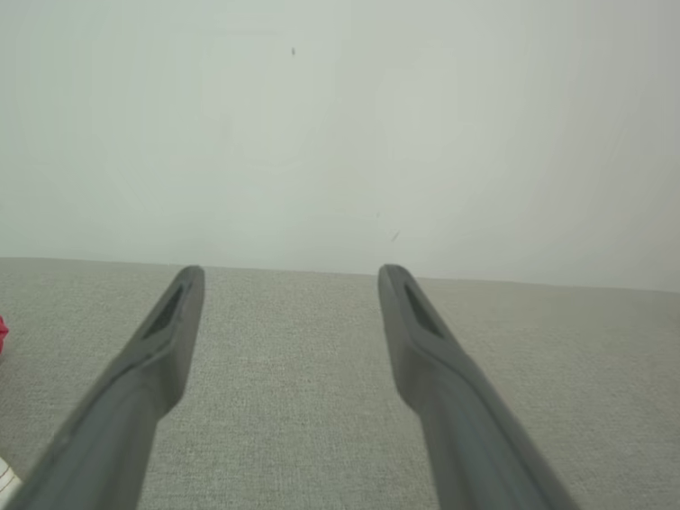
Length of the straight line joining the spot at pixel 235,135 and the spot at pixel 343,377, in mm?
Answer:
Around 400 millimeters, point to point.
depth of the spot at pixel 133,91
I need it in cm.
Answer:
Roughly 54.5 centimeters.
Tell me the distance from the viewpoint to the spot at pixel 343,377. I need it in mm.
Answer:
That's 325 millimeters.
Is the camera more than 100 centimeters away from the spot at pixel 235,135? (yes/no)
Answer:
no
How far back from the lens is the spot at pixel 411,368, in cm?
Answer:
Depth: 8.6 centimeters.
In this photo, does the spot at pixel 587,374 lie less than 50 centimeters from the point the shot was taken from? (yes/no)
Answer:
yes
